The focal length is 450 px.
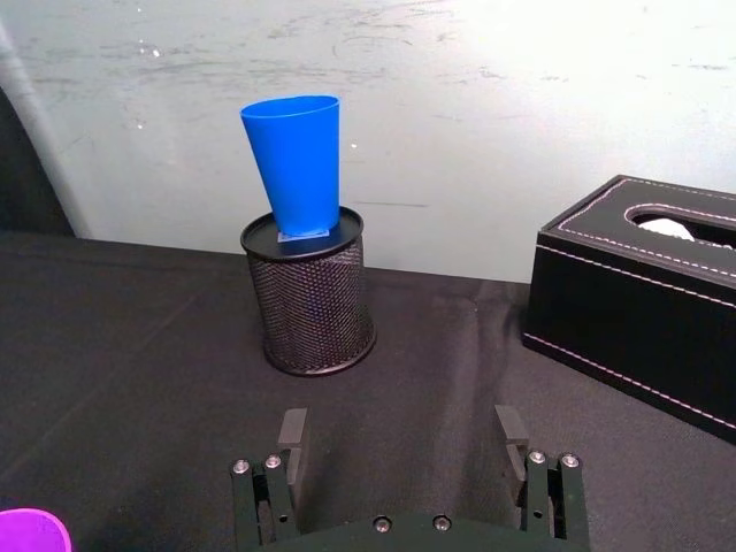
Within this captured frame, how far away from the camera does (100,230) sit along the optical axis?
38.89 inches

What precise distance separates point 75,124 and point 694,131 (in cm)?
99.3

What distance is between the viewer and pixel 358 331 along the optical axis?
32.8cm

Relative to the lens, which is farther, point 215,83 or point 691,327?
point 215,83

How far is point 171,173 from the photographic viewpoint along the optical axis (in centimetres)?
82.7

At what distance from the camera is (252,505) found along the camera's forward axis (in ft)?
0.410

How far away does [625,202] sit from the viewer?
31.2 centimetres

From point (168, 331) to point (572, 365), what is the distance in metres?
0.322

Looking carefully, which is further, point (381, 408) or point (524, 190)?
point (524, 190)

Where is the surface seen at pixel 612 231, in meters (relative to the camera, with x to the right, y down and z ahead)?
(0.152, -0.028, 0.279)

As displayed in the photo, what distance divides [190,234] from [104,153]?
0.720ft

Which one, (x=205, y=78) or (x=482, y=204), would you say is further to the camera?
(x=205, y=78)

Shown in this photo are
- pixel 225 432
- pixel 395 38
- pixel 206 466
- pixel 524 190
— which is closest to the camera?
pixel 206 466

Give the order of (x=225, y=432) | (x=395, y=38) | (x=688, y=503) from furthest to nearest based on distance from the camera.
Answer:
(x=395, y=38)
(x=225, y=432)
(x=688, y=503)

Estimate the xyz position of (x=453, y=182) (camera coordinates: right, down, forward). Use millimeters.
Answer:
(124, -135, 649)

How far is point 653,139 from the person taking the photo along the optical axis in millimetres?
534

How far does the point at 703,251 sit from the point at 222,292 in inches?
14.81

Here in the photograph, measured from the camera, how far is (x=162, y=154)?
2.662 ft

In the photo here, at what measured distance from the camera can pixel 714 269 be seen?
0.236 m

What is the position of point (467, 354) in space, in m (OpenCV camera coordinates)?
(0.074, 0.058, 0.333)

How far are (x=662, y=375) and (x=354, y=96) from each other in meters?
0.518

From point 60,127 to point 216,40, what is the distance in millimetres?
428

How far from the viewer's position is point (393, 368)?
1.076 feet
